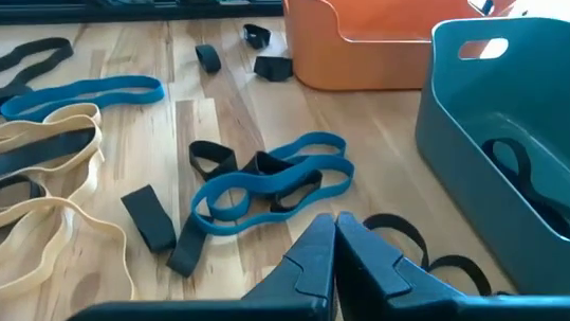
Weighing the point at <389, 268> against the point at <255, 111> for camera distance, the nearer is the point at <389, 268>.
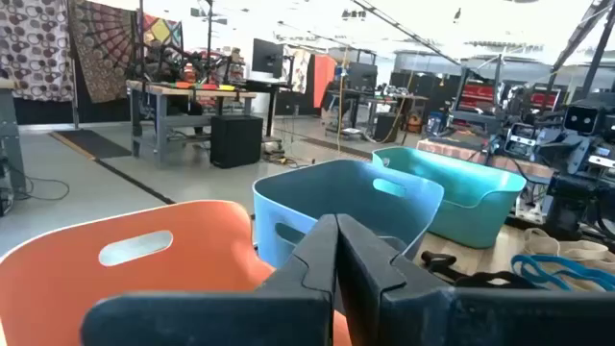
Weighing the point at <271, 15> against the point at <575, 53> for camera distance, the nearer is the point at <575, 53>.
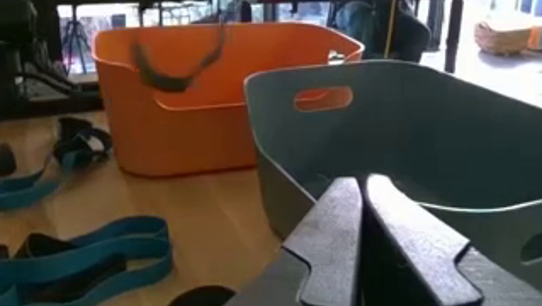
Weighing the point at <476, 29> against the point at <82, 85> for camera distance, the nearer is the point at <82, 85>.
